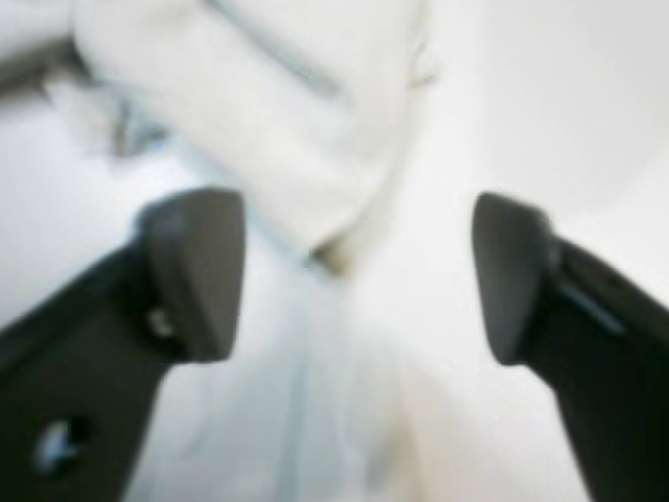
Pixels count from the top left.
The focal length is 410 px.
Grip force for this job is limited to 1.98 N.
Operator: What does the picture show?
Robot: A blurry view of two dark gripper fingers over a pale surface, with a cream, cloth-like item near the top.
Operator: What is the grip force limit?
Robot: 1.98 N
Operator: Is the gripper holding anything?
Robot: No, the gripper's fingers are apart with nothing held between them.
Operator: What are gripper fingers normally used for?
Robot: They are used to grasp and hold objects.
Operator: Tell me the distance from the camera to the point at (268,91). Answer in cm.
Robot: 19.5
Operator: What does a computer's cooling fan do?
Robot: It moves air to carry heat away from the computer's parts.
